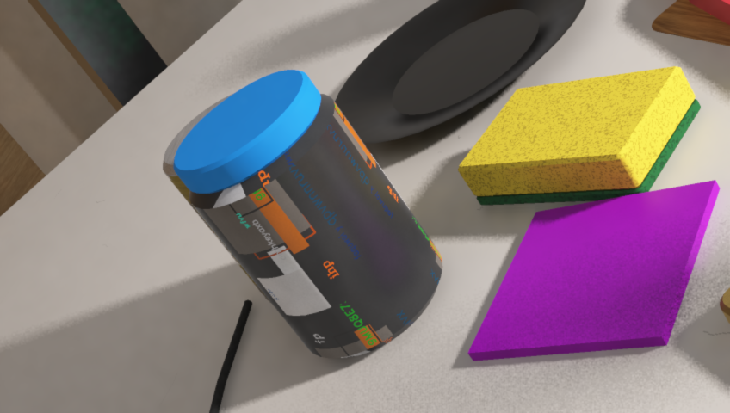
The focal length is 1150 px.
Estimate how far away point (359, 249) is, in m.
0.555
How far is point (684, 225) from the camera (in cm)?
51.3
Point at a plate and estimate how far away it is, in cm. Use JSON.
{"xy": [448, 63], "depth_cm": 80.8}
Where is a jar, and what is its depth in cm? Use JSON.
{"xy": [310, 215], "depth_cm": 54.1}
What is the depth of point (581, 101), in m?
0.605
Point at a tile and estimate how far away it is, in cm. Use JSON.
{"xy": [598, 275], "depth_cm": 52.0}
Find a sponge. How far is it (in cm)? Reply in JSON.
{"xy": [582, 138], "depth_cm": 57.5}
